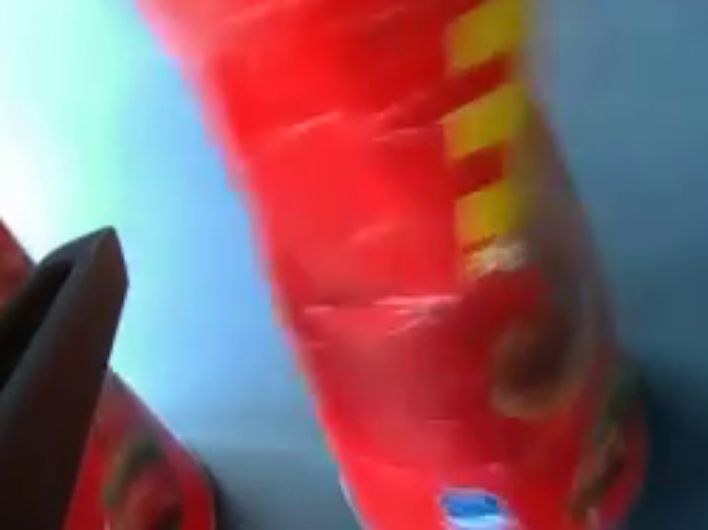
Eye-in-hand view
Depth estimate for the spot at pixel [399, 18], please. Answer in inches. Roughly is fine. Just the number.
4
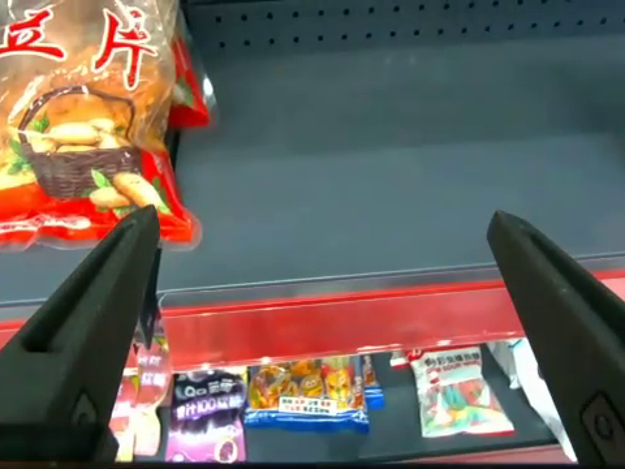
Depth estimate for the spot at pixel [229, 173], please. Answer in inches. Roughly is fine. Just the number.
12
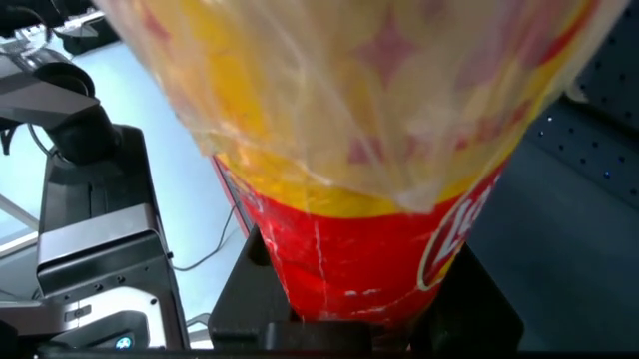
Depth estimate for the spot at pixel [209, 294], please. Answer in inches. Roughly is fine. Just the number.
50
